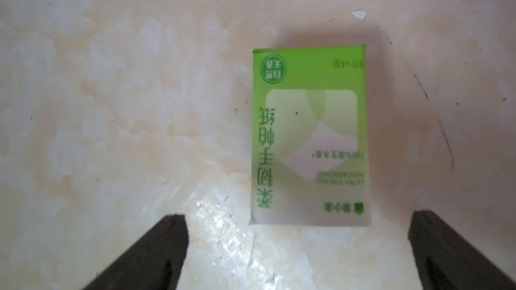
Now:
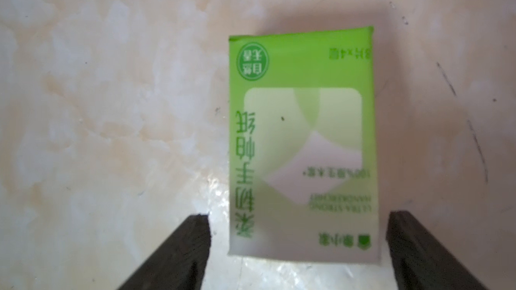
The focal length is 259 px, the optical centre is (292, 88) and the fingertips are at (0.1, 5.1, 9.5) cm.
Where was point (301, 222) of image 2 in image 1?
[310, 194]
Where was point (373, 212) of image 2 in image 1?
[365, 185]
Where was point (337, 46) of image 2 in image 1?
[339, 58]
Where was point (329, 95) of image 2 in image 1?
[333, 95]
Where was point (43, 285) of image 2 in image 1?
[68, 269]
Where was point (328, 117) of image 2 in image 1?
[332, 112]
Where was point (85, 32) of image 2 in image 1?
[121, 43]
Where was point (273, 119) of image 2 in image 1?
[289, 113]
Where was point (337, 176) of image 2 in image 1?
[338, 157]
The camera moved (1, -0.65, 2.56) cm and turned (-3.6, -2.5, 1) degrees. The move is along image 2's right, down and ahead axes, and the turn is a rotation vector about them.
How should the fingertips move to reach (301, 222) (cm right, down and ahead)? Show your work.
In image 1: (310, 194)
Lens distortion: small
Without the rotation = (310, 194) rotated by (3.6, 2.5, -1) degrees = (323, 175)
Shift in y = 175 - 222 = -47 px
Pixels from centre = 175 - 88 = 87 px
Depth = (focal length · move down - pixels from centre · move ahead) / shift = (259 · (-0.65) - 87 · 2.56) / (-47) = (-168.35 - 222.72) / (-47) = -391.07 / (-47) = 8.3 cm
Right of the camera ≈ 0.3 cm
Down from the camera ≈ 4.1 cm
Offset = (right, down, depth) - fingertips = (0.3, 4.1, 8.3) - (0.1, 5.1, 9.5) = (0.2, -1.0, -1.2) cm
Is that point where the fingertips would close? maybe
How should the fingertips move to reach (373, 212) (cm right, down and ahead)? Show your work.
In image 1: (365, 185)
Lens distortion: small
Without the rotation = (365, 185) rotated by (3.6, 2.5, -1) degrees = (377, 167)
Shift in y = 167 - 212 = -45 px
Pixels from centre = 167 - 88 = 79 px
Depth = (focal length · move down - pixels from centre · move ahead) / shift = (259 · (-0.65) - 79 · 2.56) / (-45) = (-168.35 - 202.24) / (-45) = -370.59 / (-45) = 8.2 cm
Right of the camera ≈ 2.6 cm
Down from the camera ≈ 3.7 cm
Offset = (right, down, depth) - fingertips = (2.6, 3.7, 8.2) - (0.1, 5.1, 9.5) = (2.5, -1.4, -1.3) cm
Is that point where the fingertips would close? maybe
